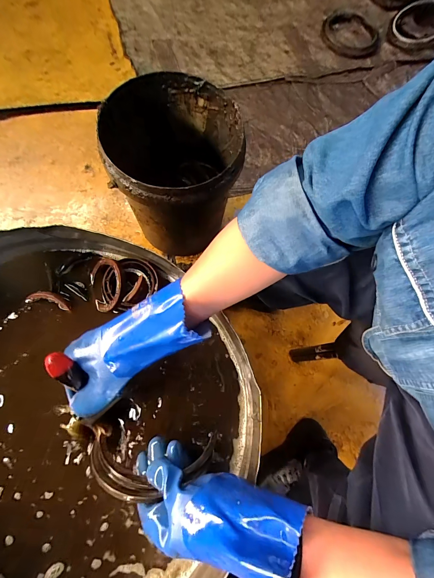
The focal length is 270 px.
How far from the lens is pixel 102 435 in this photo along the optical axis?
0.386 metres

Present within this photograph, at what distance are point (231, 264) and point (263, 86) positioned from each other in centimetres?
82.1

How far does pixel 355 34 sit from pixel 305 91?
0.345 metres

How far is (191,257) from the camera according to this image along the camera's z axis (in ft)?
2.564

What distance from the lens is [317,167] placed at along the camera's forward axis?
23.0 centimetres

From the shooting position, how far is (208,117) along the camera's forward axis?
0.586 metres

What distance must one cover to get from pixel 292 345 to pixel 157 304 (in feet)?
1.772

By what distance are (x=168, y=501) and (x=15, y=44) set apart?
1.549m

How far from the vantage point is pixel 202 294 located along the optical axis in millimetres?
293

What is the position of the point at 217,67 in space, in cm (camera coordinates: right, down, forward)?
(0.3, -68.3, 82.3)

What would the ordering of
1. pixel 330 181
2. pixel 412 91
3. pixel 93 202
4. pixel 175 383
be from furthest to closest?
pixel 93 202 → pixel 175 383 → pixel 330 181 → pixel 412 91

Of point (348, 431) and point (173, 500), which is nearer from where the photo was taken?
point (173, 500)

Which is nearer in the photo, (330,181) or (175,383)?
(330,181)

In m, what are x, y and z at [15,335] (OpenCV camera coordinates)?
(-0.321, 0.074, 0.428)

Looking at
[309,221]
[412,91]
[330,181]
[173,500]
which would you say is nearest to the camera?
[412,91]

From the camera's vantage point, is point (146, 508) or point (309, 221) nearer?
point (309, 221)

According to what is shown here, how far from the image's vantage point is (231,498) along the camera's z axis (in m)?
0.282

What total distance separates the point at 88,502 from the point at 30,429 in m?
0.133

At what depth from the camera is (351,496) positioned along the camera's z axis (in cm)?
35.4

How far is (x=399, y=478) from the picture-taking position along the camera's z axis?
330 mm

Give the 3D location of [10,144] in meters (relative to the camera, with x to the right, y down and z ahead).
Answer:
(-0.683, -0.477, 0.884)

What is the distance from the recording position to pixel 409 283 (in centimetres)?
21.6

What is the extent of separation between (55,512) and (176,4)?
1371 mm
